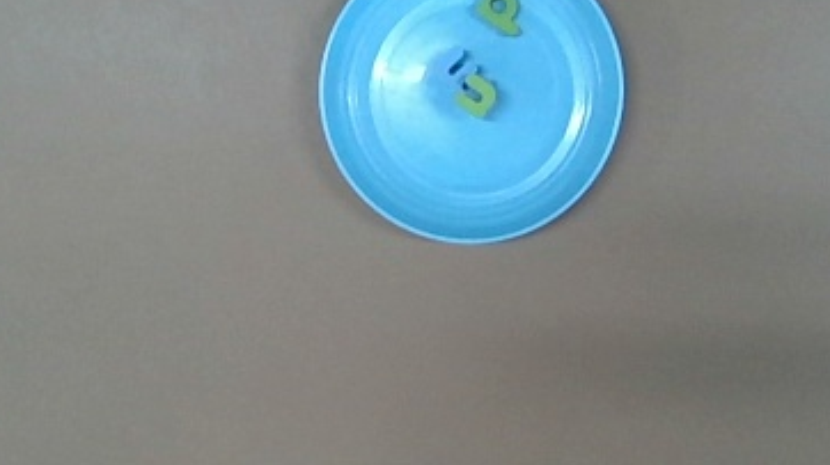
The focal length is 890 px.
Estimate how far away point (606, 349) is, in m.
0.63
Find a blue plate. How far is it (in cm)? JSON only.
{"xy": [473, 72], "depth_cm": 59.0}
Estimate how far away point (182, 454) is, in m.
0.66
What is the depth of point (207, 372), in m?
0.65
